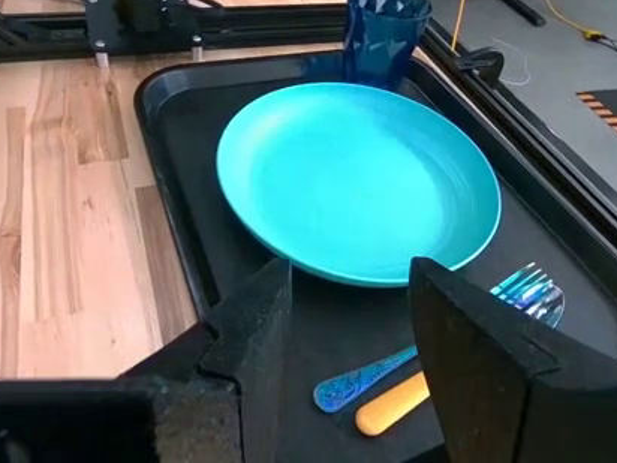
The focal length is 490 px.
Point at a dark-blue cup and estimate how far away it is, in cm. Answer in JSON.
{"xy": [387, 33], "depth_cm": 49.4}
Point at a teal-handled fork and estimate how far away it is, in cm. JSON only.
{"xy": [369, 376], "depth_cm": 32.7}
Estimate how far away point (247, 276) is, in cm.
37.1
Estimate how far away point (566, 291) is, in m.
0.41
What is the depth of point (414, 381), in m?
0.32
